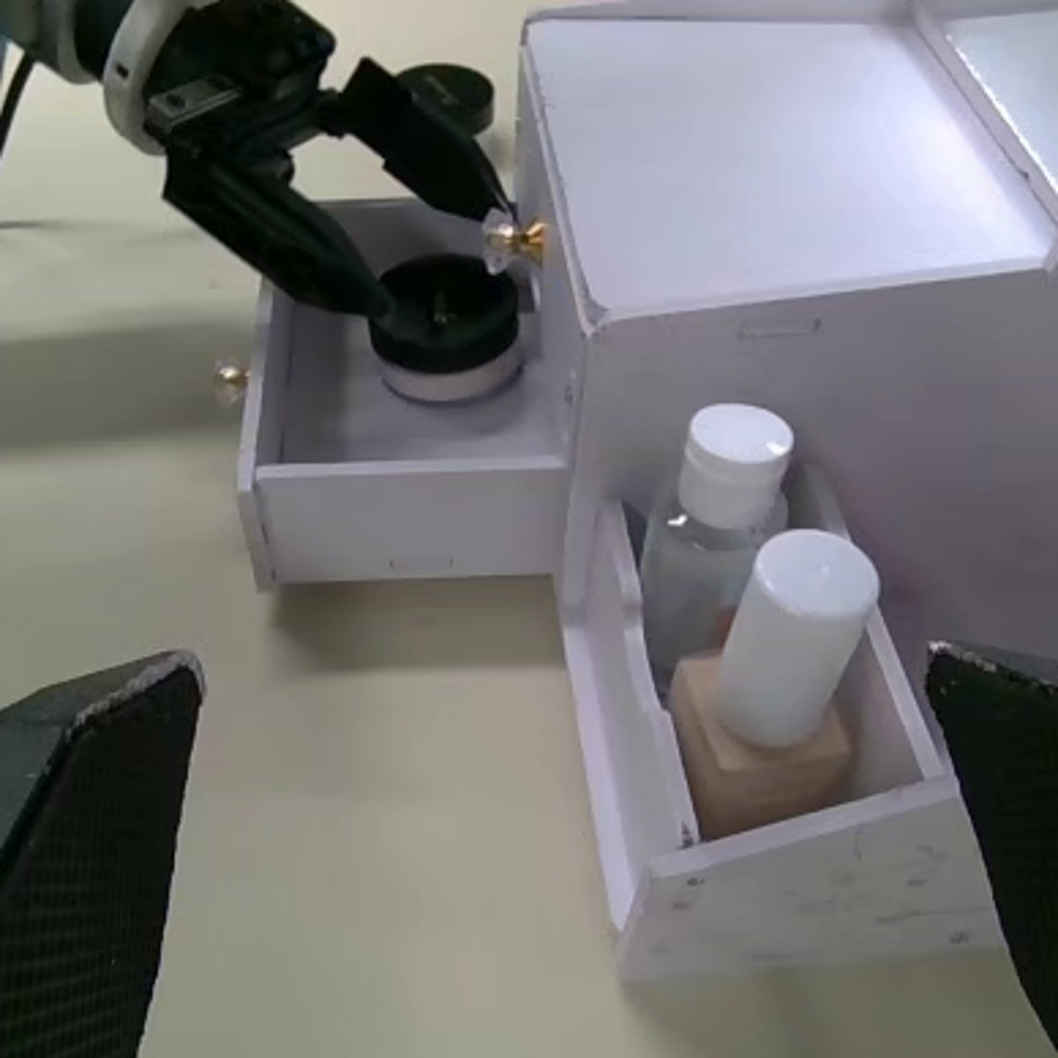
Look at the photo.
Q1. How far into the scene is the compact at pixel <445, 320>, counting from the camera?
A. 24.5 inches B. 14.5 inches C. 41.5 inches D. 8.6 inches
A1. B

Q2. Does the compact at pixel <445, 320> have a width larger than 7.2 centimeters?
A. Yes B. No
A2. B

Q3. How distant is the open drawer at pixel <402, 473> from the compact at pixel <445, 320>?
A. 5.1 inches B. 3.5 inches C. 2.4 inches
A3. B

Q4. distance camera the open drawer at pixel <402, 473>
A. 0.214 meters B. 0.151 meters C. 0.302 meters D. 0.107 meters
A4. C

